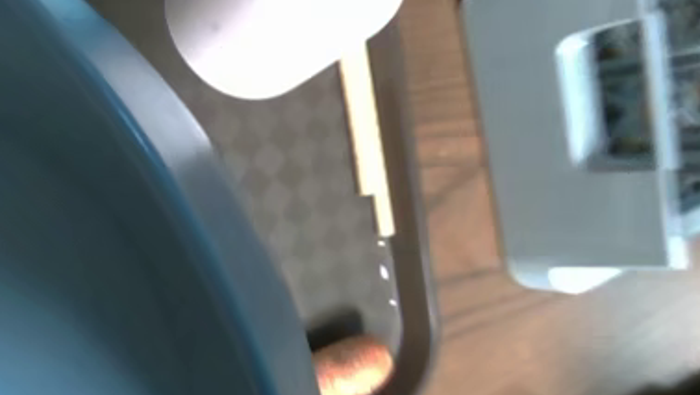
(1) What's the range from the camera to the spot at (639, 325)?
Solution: 16.2 inches.
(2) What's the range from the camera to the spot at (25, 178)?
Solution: 4.4 inches.
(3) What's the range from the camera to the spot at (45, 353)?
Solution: 4.7 inches.
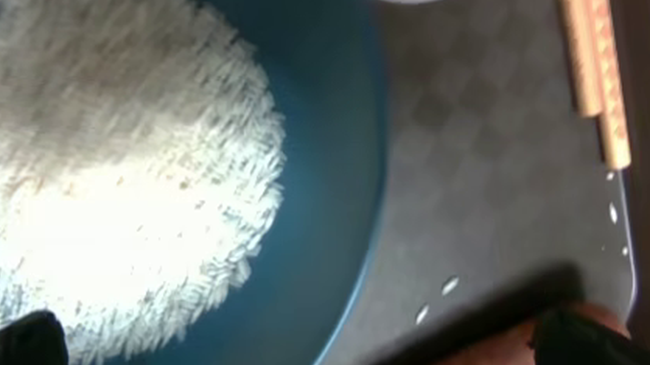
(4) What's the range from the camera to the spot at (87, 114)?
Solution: 5.9 inches.
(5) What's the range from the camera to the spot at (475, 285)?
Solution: 7.6 inches.
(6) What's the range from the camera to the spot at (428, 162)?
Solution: 7.0 inches.
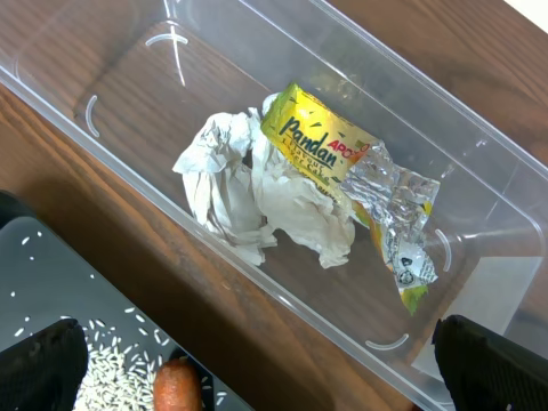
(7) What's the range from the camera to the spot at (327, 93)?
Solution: 9.6 inches.
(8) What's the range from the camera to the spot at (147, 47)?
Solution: 10.8 inches.
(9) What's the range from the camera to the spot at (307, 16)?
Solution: 7.8 inches.
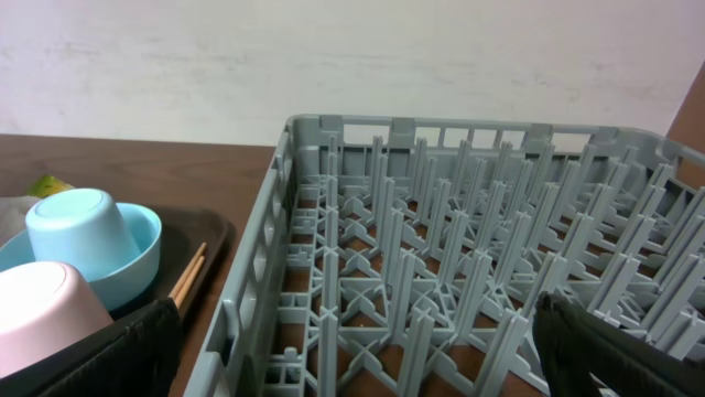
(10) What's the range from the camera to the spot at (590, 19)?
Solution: 20.2 inches.
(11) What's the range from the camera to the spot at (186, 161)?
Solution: 21.7 inches.
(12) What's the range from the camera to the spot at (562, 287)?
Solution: 12.7 inches.
